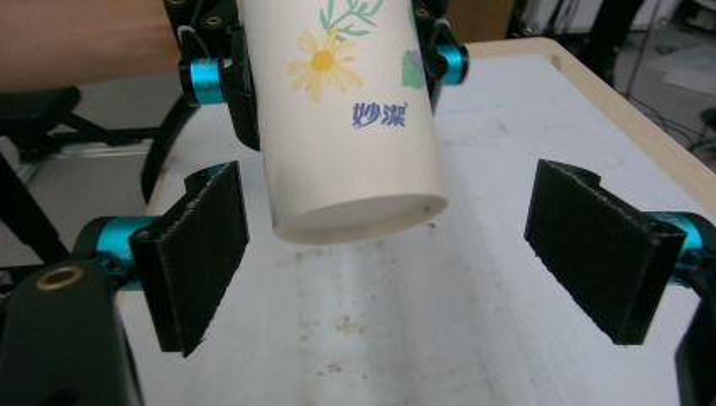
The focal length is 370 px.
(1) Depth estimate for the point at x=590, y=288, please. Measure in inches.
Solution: It's roughly 3.3 inches from the lens.
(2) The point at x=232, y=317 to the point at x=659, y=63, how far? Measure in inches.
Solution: Around 95.0 inches.
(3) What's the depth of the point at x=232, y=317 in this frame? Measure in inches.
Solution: Looks like 10.7 inches.
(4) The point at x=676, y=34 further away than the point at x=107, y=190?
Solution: yes
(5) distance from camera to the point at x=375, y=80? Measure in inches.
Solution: About 3.8 inches from the camera.
